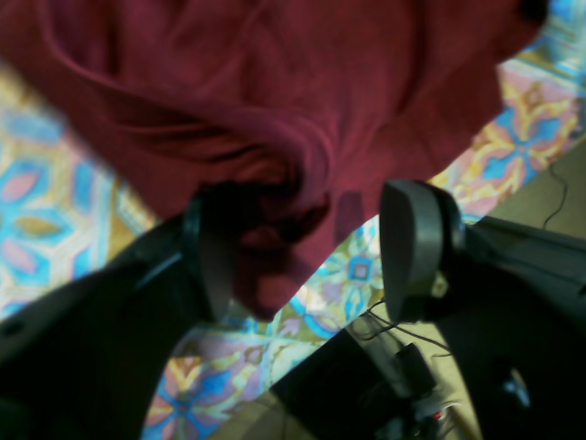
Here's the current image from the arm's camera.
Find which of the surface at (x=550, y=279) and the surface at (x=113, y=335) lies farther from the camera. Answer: surface at (x=550, y=279)
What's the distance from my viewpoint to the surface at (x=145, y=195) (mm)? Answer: 162
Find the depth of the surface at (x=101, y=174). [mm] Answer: 157
